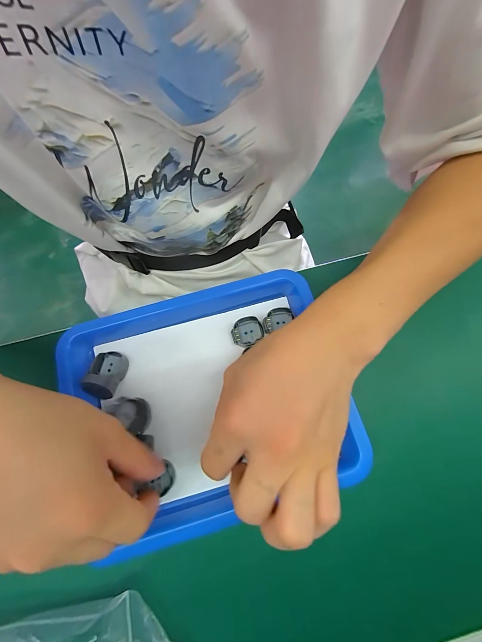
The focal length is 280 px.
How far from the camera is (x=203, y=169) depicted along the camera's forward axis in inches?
8.88

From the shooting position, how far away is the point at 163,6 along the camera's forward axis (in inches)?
5.27

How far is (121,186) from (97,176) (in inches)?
0.66

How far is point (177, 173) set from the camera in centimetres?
22.6

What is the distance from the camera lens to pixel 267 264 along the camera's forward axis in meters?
0.357

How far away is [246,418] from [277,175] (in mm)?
215

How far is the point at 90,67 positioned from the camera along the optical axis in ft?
0.525

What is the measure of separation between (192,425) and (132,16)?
0.855ft

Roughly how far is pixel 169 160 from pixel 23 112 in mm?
90

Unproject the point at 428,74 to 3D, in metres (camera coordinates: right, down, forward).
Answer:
(0.120, -0.157, 0.177)

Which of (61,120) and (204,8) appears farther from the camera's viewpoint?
(61,120)

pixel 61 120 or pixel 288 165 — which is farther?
pixel 288 165

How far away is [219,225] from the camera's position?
0.268m

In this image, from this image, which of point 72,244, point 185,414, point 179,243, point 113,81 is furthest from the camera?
point 72,244

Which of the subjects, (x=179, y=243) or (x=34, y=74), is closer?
(x=34, y=74)

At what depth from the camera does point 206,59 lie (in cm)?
15.5

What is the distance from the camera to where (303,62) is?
6.22 inches

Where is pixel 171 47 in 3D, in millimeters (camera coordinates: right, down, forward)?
(-38, -148, 150)

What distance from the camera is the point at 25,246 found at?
1118 mm

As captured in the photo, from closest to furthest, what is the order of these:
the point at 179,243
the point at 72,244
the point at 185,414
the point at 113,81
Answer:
the point at 113,81 < the point at 185,414 < the point at 179,243 < the point at 72,244

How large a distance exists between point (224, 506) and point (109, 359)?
0.491 feet

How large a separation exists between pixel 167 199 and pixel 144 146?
0.041 metres

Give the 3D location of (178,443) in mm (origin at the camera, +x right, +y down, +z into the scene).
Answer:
(-51, 101, 227)
